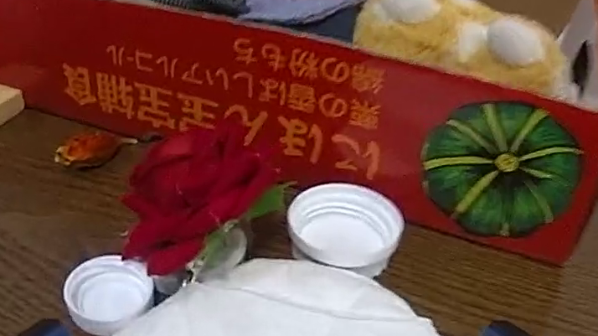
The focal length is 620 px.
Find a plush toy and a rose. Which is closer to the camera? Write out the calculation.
Plush toy: at (417, 18), depth ~ 25.7 cm
Rose: at (198, 180), depth ~ 19.1 cm
Depths: 19.1 < 25.7
Closer: rose
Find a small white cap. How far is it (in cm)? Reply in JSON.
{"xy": [105, 293], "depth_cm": 19.6}
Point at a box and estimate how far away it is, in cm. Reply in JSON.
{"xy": [333, 112], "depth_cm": 23.1}
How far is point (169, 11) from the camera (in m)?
0.235
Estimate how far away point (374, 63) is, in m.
0.212
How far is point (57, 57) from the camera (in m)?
0.276
